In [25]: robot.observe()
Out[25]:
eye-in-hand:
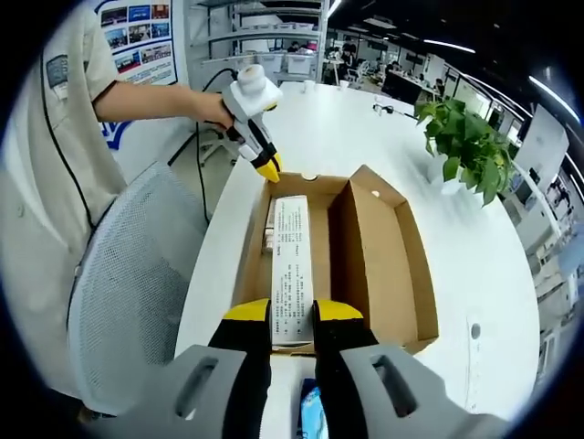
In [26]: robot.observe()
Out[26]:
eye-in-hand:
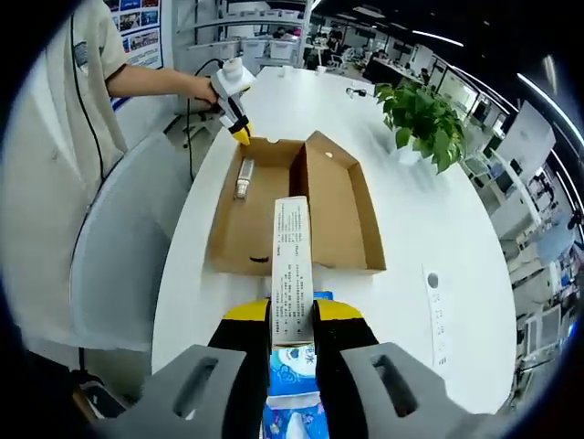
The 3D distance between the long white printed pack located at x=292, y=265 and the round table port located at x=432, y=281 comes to 42.8 centimeters.
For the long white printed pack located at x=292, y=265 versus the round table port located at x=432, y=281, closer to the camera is the long white printed pack.
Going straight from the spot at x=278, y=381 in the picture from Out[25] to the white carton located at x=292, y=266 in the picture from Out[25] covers 22.1 centimeters.
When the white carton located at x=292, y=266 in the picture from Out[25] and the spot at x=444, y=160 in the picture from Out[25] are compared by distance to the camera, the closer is the white carton located at x=292, y=266 in the picture from Out[25].
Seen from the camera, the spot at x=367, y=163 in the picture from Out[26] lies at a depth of 56.2 centimeters.
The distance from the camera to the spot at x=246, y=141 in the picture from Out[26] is 41.4 centimeters.
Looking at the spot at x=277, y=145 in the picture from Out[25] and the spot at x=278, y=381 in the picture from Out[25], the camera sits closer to the spot at x=278, y=381 in the picture from Out[25].
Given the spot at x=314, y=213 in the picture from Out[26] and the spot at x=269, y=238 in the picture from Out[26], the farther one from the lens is the spot at x=269, y=238 in the picture from Out[26].
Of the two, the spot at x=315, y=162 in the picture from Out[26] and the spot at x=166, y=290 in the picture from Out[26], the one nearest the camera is the spot at x=166, y=290 in the picture from Out[26].
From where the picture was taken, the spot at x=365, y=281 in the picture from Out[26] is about 34.7 centimeters away.
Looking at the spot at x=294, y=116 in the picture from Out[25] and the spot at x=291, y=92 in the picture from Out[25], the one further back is the spot at x=291, y=92 in the picture from Out[25].
